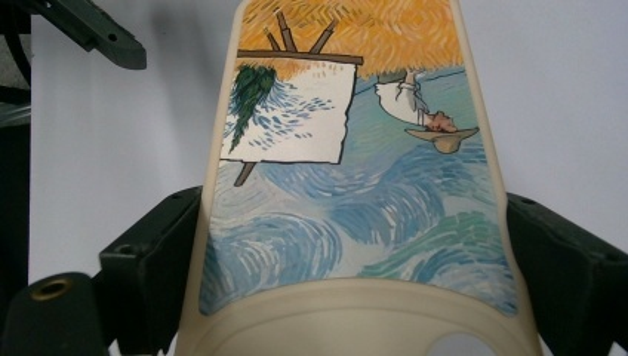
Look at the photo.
### Could you figure out which of the surface at (x=71, y=137) and the surface at (x=431, y=246) is farther away?
The surface at (x=71, y=137)

### Give me the depth of the phone case located at (x=356, y=184). A rough figure will do.
7 cm

### Which is the closer of the two, the surface at (x=430, y=36) or the surface at (x=424, y=227)?
The surface at (x=424, y=227)

### Can you tell me whether the surface at (x=372, y=177) or the surface at (x=569, y=162) is closer to the camera?
The surface at (x=372, y=177)

### how far is it the surface at (x=536, y=273) to the surface at (x=569, y=162)
A rough figure will do.
17 cm

### What is the direct line distance between the surface at (x=424, y=227) and the phone case located at (x=356, y=184)? A rough figure will do.
2 cm

### Is the surface at (x=536, y=273) at less than 3 cm from the camera? Yes or no?
No

